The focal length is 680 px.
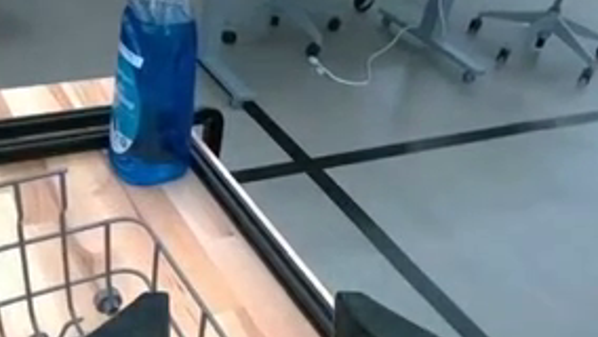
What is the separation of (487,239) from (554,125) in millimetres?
962

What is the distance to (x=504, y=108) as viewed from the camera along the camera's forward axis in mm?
3040

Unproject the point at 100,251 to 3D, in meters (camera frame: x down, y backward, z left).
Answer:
(0.088, -0.700, 0.212)

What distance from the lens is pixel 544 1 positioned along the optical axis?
4110 millimetres

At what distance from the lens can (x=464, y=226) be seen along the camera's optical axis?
89.20 inches

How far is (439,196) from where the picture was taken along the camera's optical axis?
2.377 meters

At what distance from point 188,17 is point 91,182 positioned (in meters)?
0.230

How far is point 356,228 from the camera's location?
7.013 feet

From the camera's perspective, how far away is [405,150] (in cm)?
258.7

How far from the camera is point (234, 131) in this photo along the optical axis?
8.125 feet

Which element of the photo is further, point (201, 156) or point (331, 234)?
point (331, 234)

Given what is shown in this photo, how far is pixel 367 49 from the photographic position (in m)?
3.303

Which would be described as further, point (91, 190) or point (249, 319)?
point (91, 190)

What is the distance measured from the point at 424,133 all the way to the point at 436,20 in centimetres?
83.9

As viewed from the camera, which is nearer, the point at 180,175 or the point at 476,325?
the point at 180,175

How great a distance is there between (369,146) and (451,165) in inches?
11.66

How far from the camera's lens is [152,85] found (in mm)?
744

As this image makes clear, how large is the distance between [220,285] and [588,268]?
1803 mm

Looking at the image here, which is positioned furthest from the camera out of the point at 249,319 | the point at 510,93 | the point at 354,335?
the point at 510,93

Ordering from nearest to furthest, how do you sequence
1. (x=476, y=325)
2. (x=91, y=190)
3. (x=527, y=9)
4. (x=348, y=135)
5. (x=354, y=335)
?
(x=354, y=335) < (x=91, y=190) < (x=476, y=325) < (x=348, y=135) < (x=527, y=9)

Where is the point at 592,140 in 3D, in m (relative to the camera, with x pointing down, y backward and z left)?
(-0.108, -2.942, -1.150)

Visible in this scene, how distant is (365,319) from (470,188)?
2.438 meters

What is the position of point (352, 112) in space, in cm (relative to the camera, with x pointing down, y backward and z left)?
(-21.7, -276.2, -19.6)
